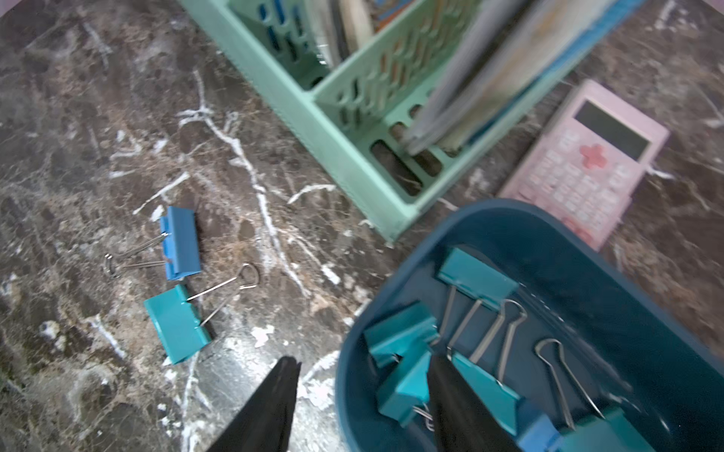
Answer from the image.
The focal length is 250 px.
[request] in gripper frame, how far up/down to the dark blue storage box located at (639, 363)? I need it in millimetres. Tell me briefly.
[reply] Move the gripper 64mm down.
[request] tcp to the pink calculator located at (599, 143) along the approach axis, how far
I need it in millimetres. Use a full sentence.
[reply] The forward offset of the pink calculator located at (599, 143) from the gripper's fingertips along the approach axis is 152mm.
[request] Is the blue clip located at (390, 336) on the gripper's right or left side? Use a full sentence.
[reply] To line up with the blue clip located at (390, 336), the gripper must shift right.
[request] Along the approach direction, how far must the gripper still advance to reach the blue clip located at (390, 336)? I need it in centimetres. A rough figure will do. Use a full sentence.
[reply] The approach-axis offset between the TCP and the blue clip located at (390, 336) is 7cm.
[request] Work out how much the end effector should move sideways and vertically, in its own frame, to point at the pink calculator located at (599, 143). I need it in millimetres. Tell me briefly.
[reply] Shift 194mm right and 52mm up.
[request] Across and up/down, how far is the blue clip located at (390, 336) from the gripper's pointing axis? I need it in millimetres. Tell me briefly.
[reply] It's 21mm right and 57mm down.
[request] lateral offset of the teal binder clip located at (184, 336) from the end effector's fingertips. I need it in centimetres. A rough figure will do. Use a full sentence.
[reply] Lining my fingers up with the teal binder clip located at (184, 336) takes a sideways move of 13cm left.
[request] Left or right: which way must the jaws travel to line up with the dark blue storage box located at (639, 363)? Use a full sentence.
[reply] For alignment with the dark blue storage box located at (639, 363), the direction of travel is right.
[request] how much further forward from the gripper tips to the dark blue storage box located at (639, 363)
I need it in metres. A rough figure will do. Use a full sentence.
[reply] To be level with the dark blue storage box located at (639, 363), the gripper must still advance 0.05m.
